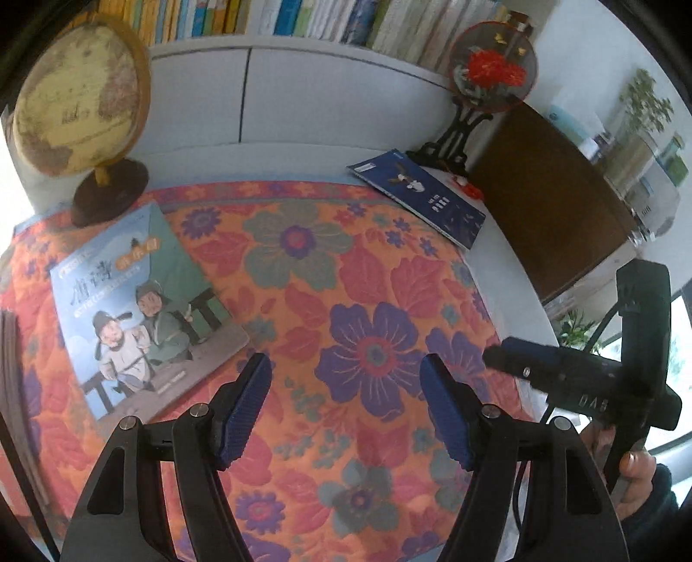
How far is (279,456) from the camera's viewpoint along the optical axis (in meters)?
0.175

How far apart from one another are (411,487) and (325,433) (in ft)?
0.320

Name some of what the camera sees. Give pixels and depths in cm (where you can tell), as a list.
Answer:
- floral cloth (346, 277): 27.9 cm
- globe (82, 100)
- black stand (454, 137): 44.3 cm
- light blue picture book (139, 311): 18.8 cm
- brown cabinet (558, 203): 34.1 cm
- dark blue book (422, 197): 39.9 cm

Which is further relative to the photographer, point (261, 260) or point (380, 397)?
point (261, 260)

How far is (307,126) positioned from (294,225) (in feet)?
0.728

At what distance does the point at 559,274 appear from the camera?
0.365 m

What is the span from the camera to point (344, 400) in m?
0.214

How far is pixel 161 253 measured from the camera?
0.223 meters

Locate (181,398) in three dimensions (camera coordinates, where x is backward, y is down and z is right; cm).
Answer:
(-17.4, 9.0, -13.1)

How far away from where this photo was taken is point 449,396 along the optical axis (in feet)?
0.269

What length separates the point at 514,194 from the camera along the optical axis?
435 millimetres

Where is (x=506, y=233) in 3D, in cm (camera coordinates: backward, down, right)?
(-45.7, -11.1, 33.2)

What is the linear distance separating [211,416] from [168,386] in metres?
0.146

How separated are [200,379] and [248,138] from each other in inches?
14.95

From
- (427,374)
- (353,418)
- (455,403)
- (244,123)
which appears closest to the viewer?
(455,403)

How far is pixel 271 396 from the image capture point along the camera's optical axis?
199 millimetres

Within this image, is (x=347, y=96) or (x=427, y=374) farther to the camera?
(x=347, y=96)

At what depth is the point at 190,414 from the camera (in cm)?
6.9
